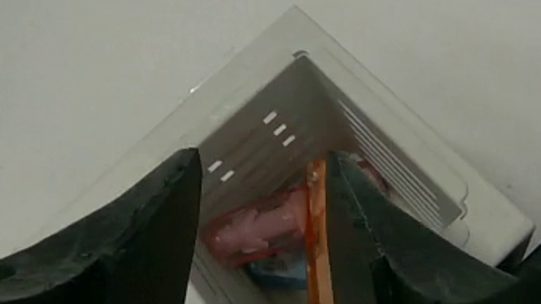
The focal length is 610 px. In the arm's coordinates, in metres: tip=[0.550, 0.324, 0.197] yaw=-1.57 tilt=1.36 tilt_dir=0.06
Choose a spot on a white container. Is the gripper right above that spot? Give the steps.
White container: pixel (292, 100)
Going straight down, the gripper lands at: (369, 283)
Gap right in the image ≈ -0.006 m
Gap up in the image ≈ 0.044 m
Image right, in the arm's axes = (cos(yaw), sin(yaw)) = (cos(-1.57), sin(-1.57)) = (0.001, -1.000)
Image up, in the arm's axes = (-sin(yaw), cos(yaw)) = (1.000, 0.001)
Move = gap right · image right + gap up · image up = -0.006 · (0.001, -1.000) + 0.044 · (1.000, 0.001) = (0.044, 0.006) m
Goal = tip + move = (0.550, 0.324) + (0.044, 0.006) = (0.594, 0.330) m
Length of the move = √(0.044² + 0.006²) = 0.044 m
Lined up (within 0.02 m)? 0.044 ≥ 0.02, so no
